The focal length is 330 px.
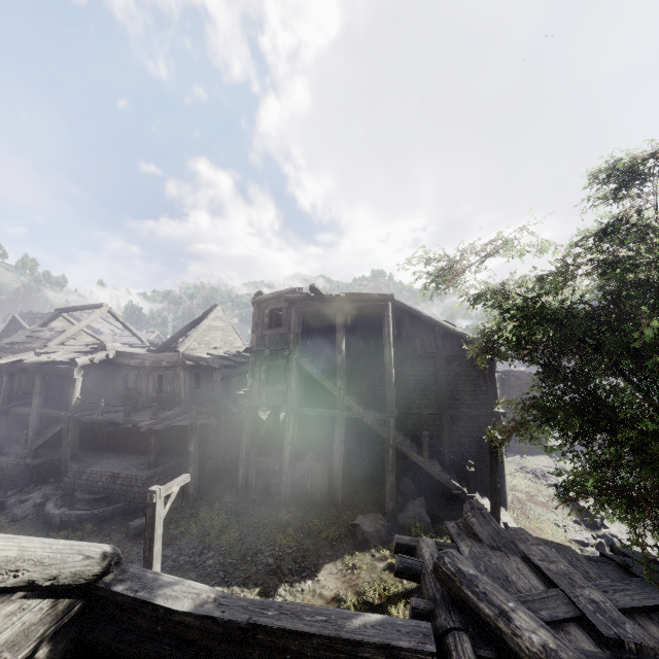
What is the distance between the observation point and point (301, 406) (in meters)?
16.5

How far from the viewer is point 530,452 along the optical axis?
80.7 feet

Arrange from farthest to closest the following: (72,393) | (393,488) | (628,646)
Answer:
1. (72,393)
2. (393,488)
3. (628,646)

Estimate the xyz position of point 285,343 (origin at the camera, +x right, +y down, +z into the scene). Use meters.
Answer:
(-2.19, 0.70, 16.50)

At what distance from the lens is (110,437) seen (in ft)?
62.1

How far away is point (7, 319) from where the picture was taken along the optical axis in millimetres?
31984

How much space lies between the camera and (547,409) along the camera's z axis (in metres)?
9.73

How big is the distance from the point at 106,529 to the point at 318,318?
1323 cm

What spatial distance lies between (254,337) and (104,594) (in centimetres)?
1313

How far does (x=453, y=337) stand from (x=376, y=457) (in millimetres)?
7398

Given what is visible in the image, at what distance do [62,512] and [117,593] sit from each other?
13952 millimetres

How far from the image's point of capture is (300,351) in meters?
16.3

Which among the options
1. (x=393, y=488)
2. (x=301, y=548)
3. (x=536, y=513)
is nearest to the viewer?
(x=301, y=548)

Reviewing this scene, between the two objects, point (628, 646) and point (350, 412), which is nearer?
point (628, 646)

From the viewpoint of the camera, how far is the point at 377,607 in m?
10.1

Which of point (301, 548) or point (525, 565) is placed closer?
point (525, 565)

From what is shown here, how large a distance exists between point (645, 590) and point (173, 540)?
562 inches

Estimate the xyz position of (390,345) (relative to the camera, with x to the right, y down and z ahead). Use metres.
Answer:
(2.86, 0.74, 15.37)

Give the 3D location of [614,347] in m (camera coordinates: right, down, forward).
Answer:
(6.39, 0.40, 7.39)

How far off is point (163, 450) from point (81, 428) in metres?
5.28

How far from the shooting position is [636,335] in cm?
572

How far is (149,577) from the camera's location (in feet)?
13.5

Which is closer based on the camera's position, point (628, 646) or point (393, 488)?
point (628, 646)
